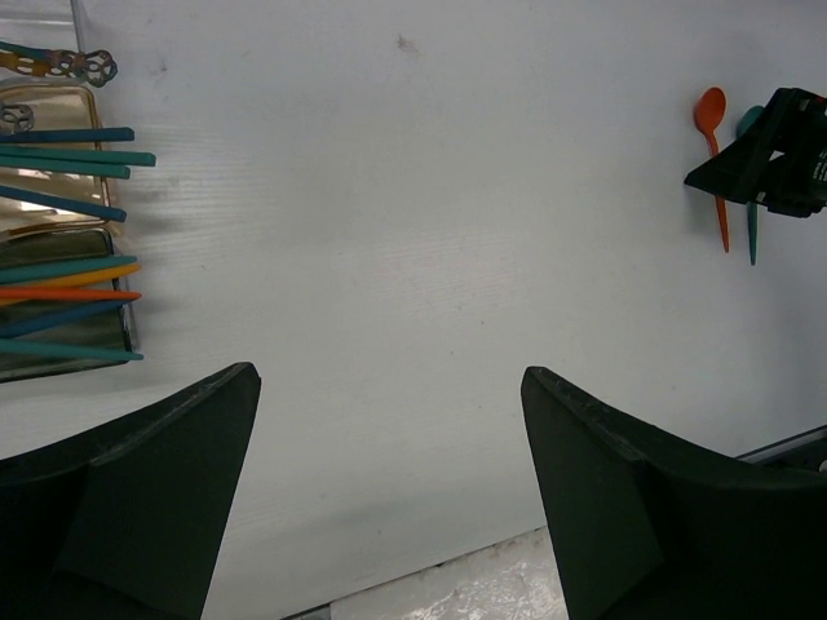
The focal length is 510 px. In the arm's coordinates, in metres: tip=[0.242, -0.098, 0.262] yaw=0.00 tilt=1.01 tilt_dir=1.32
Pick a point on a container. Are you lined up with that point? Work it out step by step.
Container: at (52, 234)
Spot straight below the gripper: (278, 363)
Error right in the picture: about -0.134 m
Error up in the picture: about 0.073 m
Picture right, in the arm's axes = (cos(yaw), sin(yaw)) = (cos(0.00), sin(0.00)) = (1.000, 0.000)
Picture up, in the arm's axes = (-sin(yaw), cos(yaw)) = (0.000, 1.000)
Move = error right * picture right + error up * picture up = -0.134 * (1.000, 0.000) + 0.073 * (0.000, 1.000) = (-0.134, 0.073) m
Target = tip + move = (0.242, -0.098) + (-0.134, 0.073) = (0.108, -0.025) m
Length of the move = sqrt((-0.134)^2 + 0.073^2) = 0.153 m
Lined up (within 0.02 m)? 0.153 >= 0.02, so no
